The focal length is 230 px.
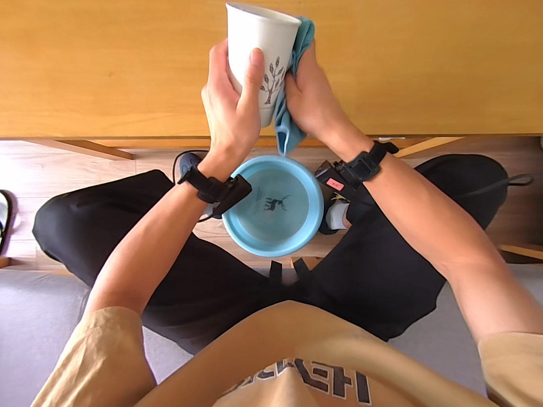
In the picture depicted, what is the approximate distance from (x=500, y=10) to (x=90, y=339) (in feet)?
2.615

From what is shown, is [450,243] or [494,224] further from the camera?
[494,224]

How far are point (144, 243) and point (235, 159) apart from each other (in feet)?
0.535

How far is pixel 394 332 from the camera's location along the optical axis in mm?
448

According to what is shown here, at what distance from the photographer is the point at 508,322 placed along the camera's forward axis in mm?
216

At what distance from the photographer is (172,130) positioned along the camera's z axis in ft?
1.494

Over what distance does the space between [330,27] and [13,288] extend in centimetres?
93.3

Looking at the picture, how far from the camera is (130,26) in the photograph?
1.414 ft

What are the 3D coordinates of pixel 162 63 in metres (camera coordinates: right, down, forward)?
(-0.211, -0.272, 0.444)

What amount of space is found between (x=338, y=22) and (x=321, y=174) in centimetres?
31.0

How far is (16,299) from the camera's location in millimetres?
564

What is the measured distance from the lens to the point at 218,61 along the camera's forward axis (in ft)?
0.918

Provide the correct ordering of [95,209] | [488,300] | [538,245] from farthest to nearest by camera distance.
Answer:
[538,245], [95,209], [488,300]

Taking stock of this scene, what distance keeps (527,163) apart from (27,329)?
5.179 feet

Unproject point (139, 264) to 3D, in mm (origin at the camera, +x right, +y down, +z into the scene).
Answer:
(-171, 79, 297)

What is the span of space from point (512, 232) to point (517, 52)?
2.344 ft

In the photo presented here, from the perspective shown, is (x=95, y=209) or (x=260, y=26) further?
(x=95, y=209)

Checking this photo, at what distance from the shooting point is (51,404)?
0.198m

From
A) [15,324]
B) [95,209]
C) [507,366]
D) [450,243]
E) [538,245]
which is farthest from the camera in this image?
[538,245]

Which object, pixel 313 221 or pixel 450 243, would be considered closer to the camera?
pixel 450 243

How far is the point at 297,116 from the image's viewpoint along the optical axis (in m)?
0.309

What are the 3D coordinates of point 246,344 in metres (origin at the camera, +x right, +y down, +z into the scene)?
(-0.032, 0.183, 0.297)

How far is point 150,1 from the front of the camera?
1.416 feet
